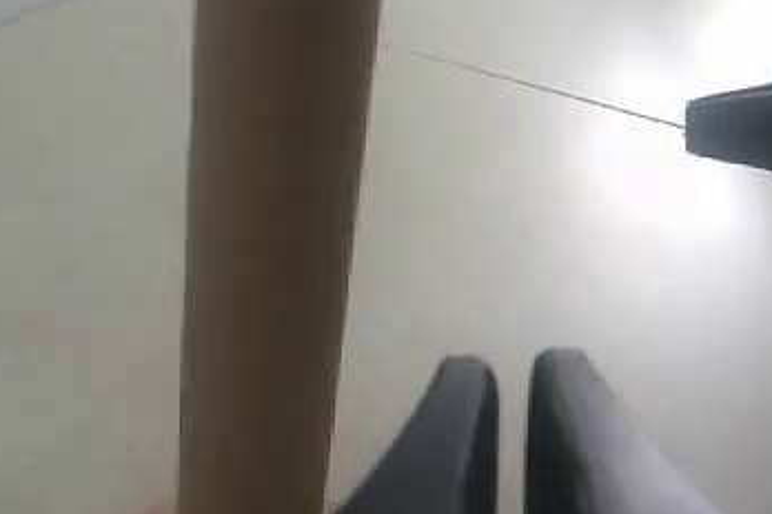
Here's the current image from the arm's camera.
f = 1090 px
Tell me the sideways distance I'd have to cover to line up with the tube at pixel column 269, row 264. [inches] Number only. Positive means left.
2.7
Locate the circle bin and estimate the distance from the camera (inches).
not found
